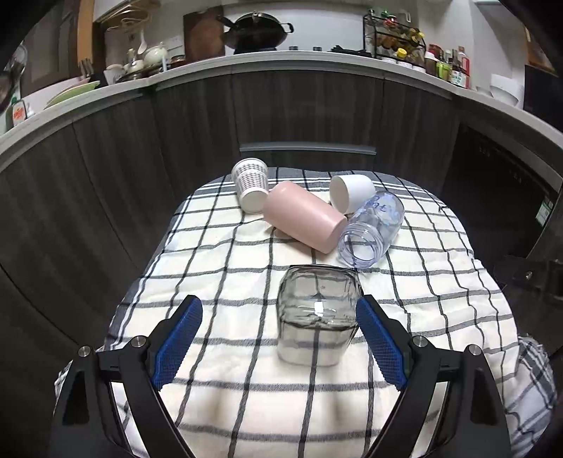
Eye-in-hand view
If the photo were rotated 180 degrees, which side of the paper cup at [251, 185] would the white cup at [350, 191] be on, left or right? left
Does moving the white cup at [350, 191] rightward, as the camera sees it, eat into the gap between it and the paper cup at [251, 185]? no
